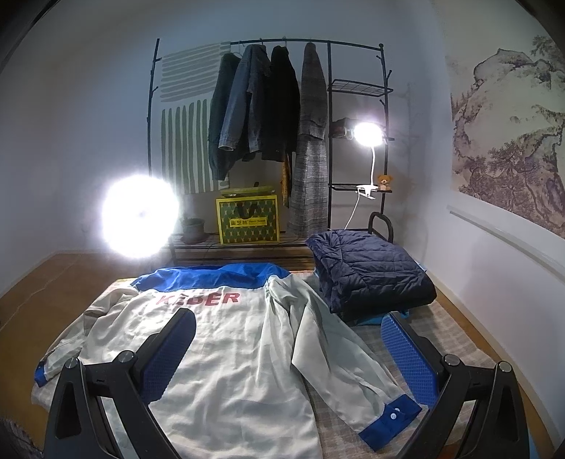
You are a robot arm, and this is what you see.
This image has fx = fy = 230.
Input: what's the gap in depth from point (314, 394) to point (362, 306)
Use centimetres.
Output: by 15.6 cm
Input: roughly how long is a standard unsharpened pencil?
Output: A standard unsharpened pencil is about 19 cm (7.5 inches) long.
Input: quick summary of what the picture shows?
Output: A gripper camera looks over a light-coloured garment laid out flat, with a dark quilted item to its right, clothes hanging on a black metal rack behind and a landscape artwork on the right wall.
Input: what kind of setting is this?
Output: Indoor room with pale walls
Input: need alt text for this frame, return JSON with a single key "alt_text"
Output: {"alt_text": "Wide view of a pale jacket with blue trim spread out in front of a clothes rack, with a folded navy quilted item beside it and two bright lights behind."}
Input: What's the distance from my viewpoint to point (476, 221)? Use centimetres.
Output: That's 76.6 cm.
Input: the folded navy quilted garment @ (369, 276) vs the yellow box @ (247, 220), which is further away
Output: I'd go with the yellow box.
